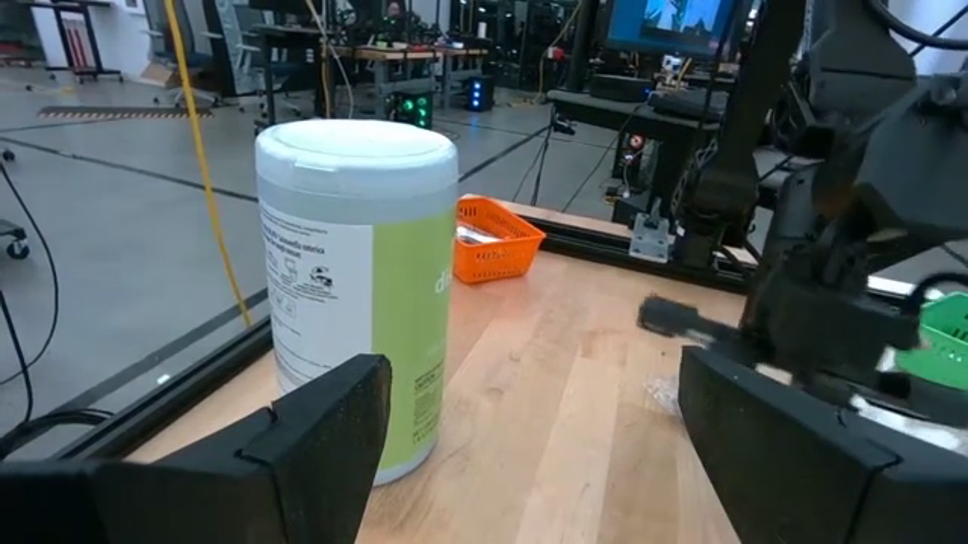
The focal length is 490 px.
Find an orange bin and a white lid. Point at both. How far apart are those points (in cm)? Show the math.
Orange bin: at (499, 259), depth ≈ 57.7 cm
White lid: at (338, 157), depth ≈ 22.7 cm
Offset in the image plane ≈ 9.0 cm
Depth offset = 57.7 - 22.7 = 35.0 cm
Total distance = √(offset in the image plane² + depth offset²) = √(9.0² + 35.0²) = 36.1 cm
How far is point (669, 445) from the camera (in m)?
0.377
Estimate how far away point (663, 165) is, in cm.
107.1
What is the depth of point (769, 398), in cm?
7.8
